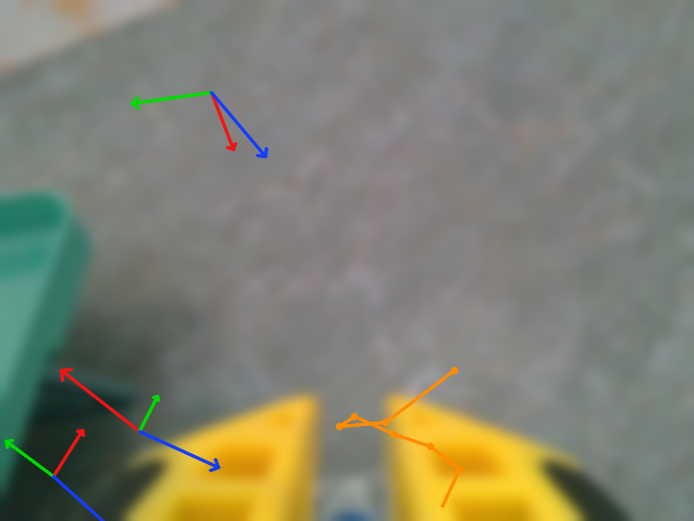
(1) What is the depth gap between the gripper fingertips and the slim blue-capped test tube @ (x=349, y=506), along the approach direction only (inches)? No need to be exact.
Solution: approximately 2 inches
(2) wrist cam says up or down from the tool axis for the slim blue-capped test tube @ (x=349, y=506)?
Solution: down
